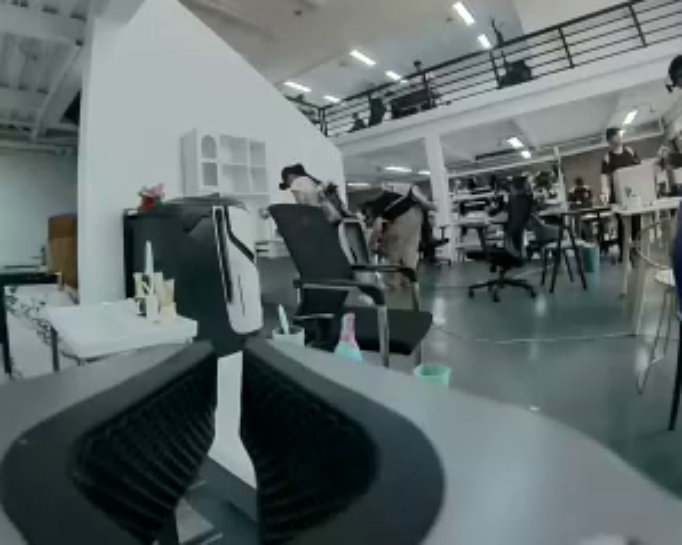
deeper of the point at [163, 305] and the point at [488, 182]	the point at [488, 182]
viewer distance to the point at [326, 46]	6.52 m
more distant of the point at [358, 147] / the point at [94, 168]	the point at [358, 147]
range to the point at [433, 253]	5.80 m
